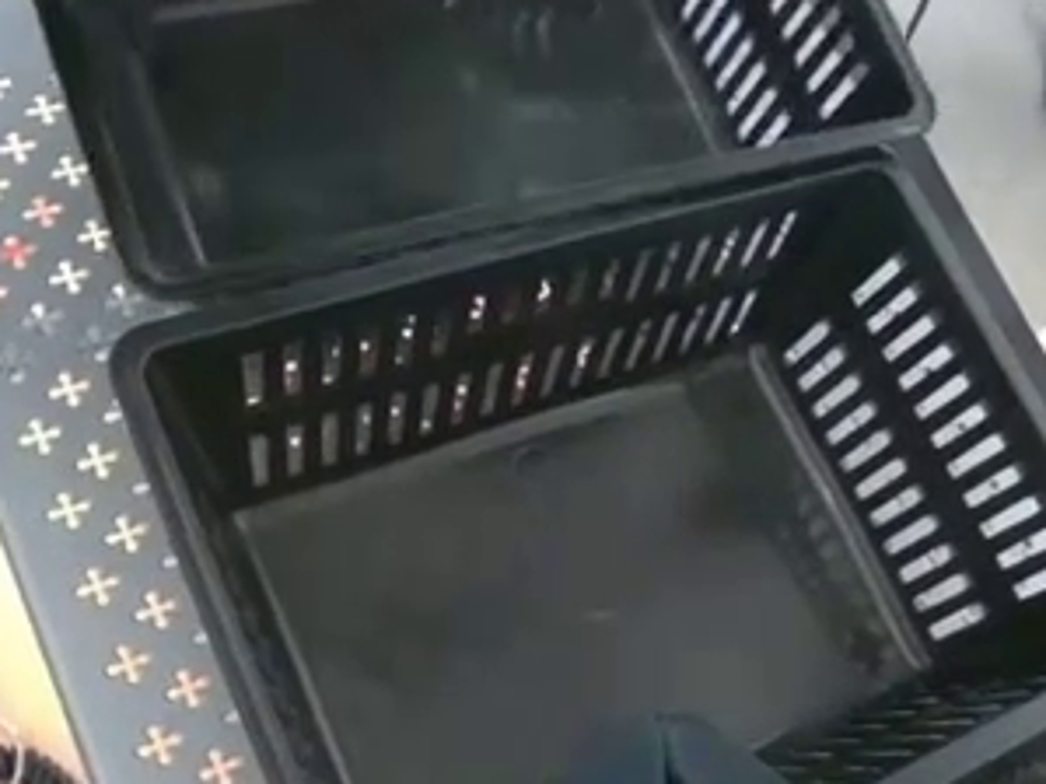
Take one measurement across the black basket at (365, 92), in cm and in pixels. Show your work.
True size ≈ 16.4 cm
Edges: (75, 108), (928, 108)
Size in pixels = 928 − 75 = 853 px
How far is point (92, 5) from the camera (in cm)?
19.0
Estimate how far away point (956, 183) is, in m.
1.599
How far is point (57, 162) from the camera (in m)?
0.232
